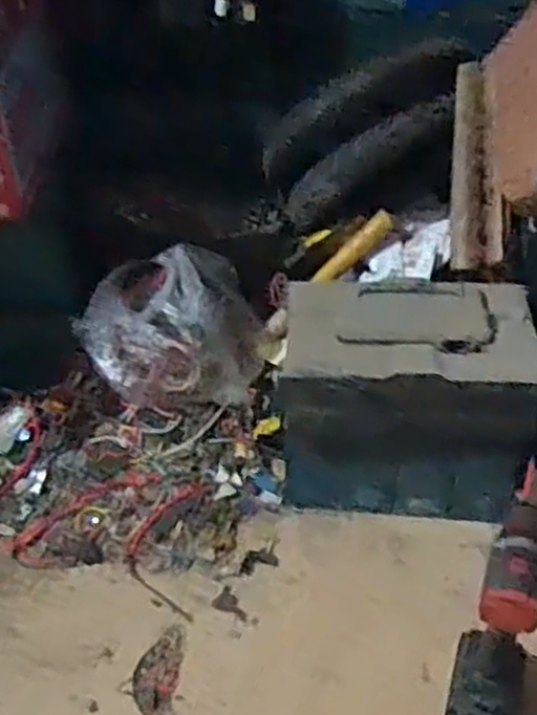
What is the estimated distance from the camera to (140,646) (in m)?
0.968

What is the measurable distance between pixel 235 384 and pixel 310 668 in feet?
1.453

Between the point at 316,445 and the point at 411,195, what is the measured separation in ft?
1.434

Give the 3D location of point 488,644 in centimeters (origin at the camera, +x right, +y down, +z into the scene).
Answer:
(23.0, 30.1, 83.6)

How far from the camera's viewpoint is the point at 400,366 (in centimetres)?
97.5

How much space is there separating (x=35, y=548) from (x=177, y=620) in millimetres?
231

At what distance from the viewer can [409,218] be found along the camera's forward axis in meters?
1.261

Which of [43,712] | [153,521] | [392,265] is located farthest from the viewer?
[392,265]

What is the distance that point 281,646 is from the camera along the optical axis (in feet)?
3.186

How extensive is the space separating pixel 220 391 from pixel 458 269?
1.286 feet

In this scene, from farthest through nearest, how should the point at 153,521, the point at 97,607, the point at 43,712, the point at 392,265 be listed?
the point at 392,265
the point at 153,521
the point at 97,607
the point at 43,712

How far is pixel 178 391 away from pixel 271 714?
49.3 centimetres

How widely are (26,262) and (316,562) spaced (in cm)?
64.5

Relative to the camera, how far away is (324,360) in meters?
0.972

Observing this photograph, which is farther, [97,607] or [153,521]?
[153,521]

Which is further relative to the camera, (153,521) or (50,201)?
(50,201)

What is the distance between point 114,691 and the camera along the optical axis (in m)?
0.926

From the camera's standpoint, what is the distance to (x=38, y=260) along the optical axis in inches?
50.26

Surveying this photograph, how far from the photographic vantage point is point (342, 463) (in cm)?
109.2

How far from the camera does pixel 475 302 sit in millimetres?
1025

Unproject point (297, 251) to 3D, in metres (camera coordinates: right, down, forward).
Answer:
(0.046, -0.170, 1.292)

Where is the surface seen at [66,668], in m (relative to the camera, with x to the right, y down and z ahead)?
(-0.244, 0.376, 0.949)

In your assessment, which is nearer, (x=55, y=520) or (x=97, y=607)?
(x=97, y=607)
